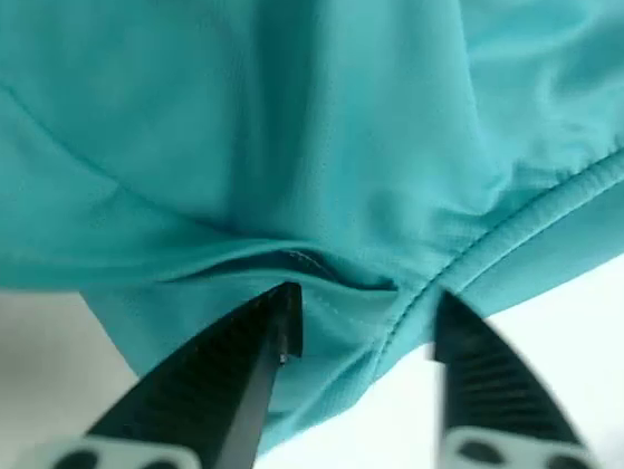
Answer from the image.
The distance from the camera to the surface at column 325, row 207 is 13 cm.
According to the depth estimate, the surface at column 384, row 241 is 13 cm from the camera.
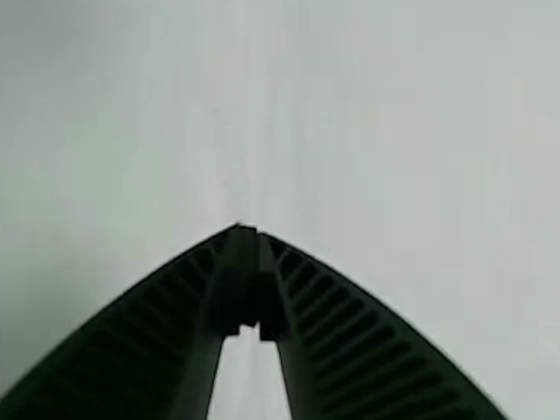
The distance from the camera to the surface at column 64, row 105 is 19 cm.
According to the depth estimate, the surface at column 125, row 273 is 21 cm from the camera.
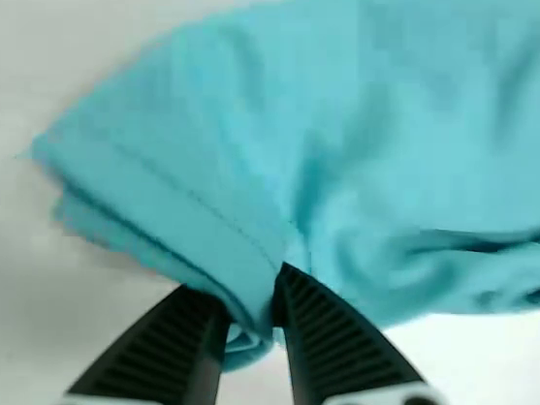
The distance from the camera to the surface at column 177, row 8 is 13 cm.
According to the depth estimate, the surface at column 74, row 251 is 17 cm from the camera.
